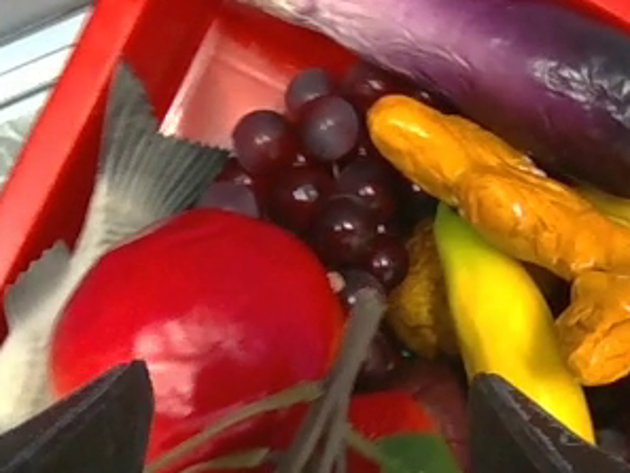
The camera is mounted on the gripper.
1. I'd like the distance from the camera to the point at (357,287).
0.255 m
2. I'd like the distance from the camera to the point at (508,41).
0.248 m
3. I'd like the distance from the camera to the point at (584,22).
0.250 m
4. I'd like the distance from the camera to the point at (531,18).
0.250 m
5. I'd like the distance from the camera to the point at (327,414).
0.184 m
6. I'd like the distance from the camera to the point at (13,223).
0.235 m
